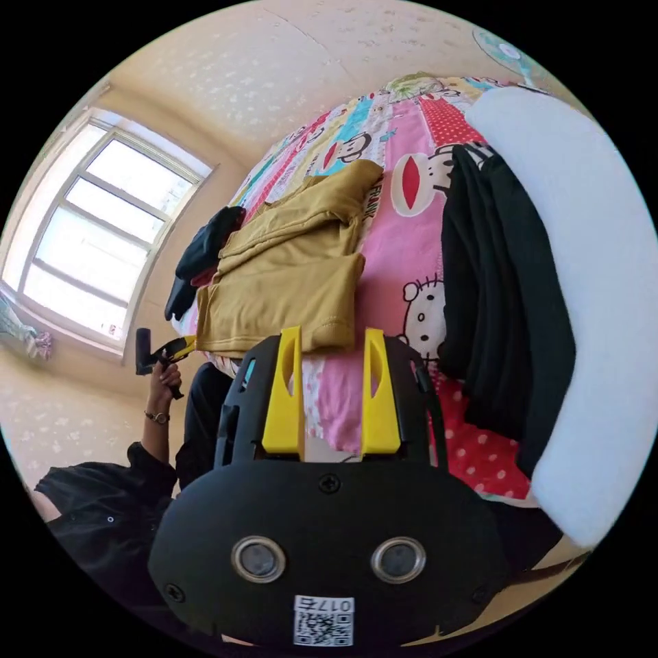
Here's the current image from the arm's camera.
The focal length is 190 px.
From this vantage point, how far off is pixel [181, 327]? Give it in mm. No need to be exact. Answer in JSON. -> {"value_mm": 734}
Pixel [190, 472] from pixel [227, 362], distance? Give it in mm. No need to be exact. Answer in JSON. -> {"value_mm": 285}
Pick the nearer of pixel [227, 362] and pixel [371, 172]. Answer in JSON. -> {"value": "pixel [371, 172]"}
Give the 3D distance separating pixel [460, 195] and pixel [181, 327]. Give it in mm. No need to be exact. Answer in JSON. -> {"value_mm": 1025}
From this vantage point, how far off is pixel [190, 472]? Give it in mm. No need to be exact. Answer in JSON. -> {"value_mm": 307}
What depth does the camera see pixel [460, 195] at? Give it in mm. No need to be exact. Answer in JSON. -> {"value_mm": 171}
